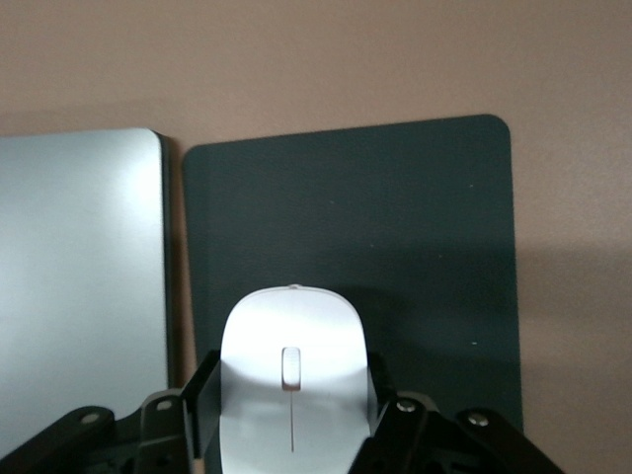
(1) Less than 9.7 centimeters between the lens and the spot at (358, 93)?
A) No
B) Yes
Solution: A
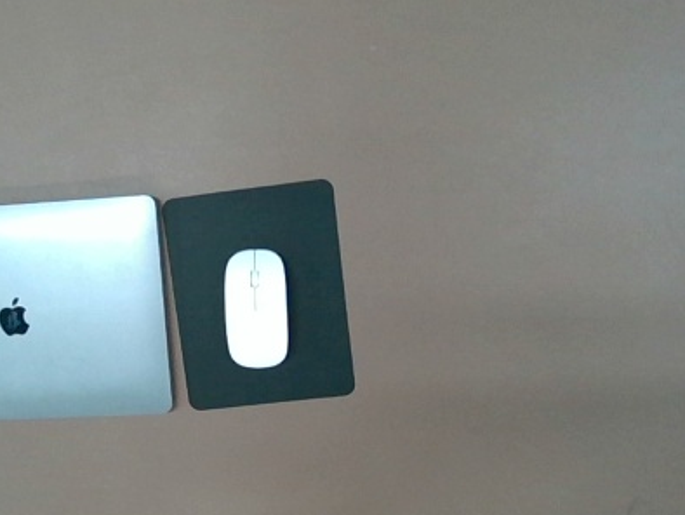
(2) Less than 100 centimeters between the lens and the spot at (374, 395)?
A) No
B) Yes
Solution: B
